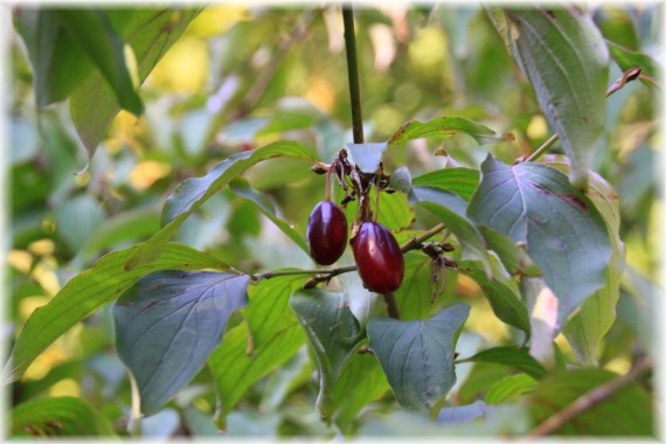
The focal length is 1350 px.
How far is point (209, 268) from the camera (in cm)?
33.6
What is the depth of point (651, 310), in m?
0.301
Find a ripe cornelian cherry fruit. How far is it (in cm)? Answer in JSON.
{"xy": [377, 258], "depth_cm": 30.7}
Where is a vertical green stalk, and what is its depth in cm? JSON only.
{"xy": [356, 110], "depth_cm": 32.4}
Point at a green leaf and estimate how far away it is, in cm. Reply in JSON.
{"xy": [94, 296], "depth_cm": 32.3}
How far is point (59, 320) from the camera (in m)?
0.323
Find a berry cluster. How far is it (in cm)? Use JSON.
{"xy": [363, 242], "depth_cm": 31.0}
